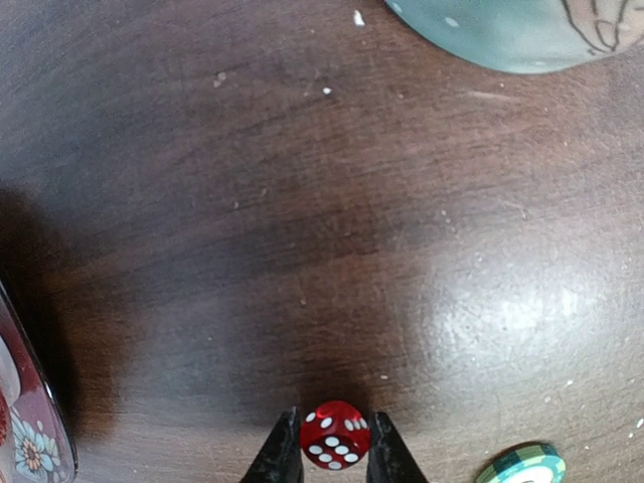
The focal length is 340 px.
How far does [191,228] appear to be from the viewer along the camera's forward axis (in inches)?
3.44

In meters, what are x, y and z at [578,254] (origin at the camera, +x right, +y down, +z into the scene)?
(0.073, 0.001, 0.082)

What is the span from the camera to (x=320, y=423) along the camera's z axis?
0.088 m

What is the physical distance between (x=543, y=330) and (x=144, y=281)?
123 millimetres

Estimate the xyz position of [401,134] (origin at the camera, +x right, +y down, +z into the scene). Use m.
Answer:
(0.017, -0.029, 0.078)

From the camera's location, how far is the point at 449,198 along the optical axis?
0.266 ft

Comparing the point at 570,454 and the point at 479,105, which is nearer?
the point at 479,105

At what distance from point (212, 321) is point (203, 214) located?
1.23 inches

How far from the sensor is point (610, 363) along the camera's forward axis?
0.292 feet

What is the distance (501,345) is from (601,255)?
0.140 feet

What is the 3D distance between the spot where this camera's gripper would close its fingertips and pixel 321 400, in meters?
0.009

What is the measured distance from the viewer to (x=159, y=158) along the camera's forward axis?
83mm

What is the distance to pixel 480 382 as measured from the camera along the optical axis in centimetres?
9.3

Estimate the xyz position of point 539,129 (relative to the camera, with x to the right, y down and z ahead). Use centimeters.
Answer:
(5.6, -3.3, 7.5)

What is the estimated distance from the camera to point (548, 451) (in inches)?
3.75

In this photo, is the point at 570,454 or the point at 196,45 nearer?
the point at 196,45

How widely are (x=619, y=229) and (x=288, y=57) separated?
0.356 ft

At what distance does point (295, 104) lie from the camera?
7.8 centimetres

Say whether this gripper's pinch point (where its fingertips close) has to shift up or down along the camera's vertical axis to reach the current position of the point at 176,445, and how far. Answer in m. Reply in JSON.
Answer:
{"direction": "down", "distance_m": 0.023}

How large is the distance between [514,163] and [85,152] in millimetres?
126

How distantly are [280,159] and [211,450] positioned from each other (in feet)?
0.348

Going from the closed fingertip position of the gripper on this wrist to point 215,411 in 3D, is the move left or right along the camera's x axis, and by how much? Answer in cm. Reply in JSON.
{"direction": "left", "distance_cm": 4.0}

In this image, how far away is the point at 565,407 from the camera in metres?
0.094

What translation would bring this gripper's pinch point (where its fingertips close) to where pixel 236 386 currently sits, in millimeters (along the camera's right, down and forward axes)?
(-31, -10, 5)
